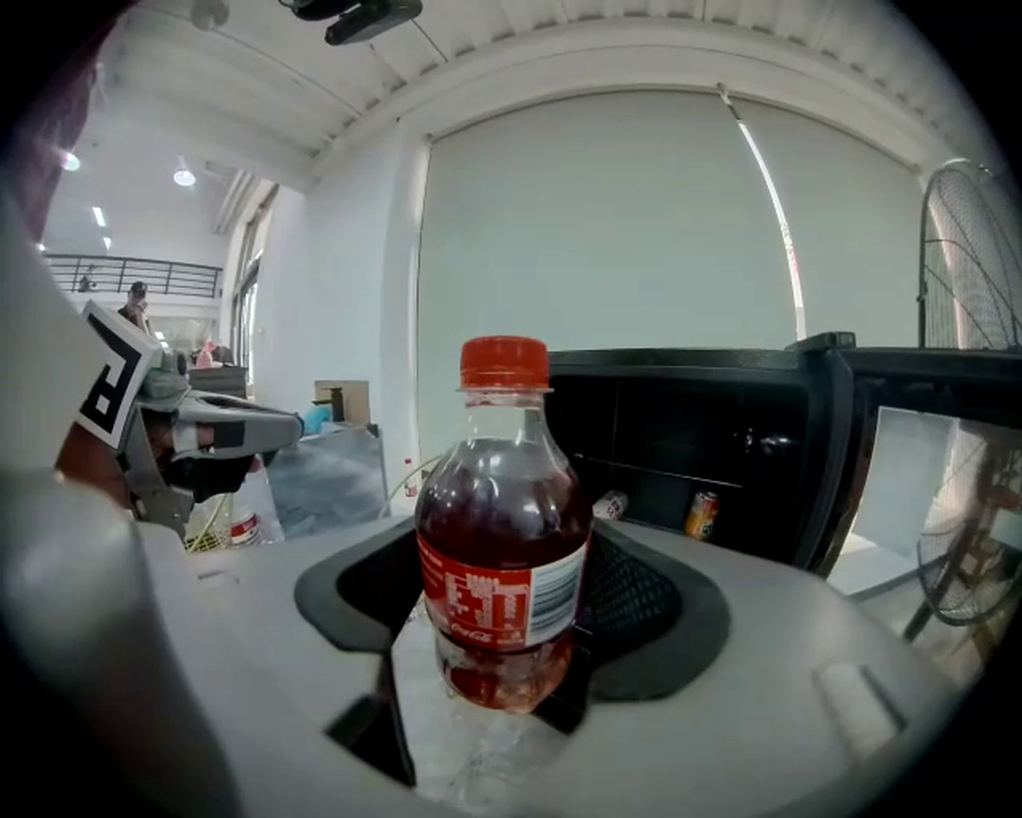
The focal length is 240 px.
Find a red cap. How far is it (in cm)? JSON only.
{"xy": [495, 361], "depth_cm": 8.6}
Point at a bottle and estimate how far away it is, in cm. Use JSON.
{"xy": [502, 512], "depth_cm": 7.3}
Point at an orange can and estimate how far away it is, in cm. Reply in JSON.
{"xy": [705, 510], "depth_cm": 39.1}
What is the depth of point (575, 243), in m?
0.851
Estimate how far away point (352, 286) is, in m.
1.103
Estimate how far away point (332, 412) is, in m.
1.079
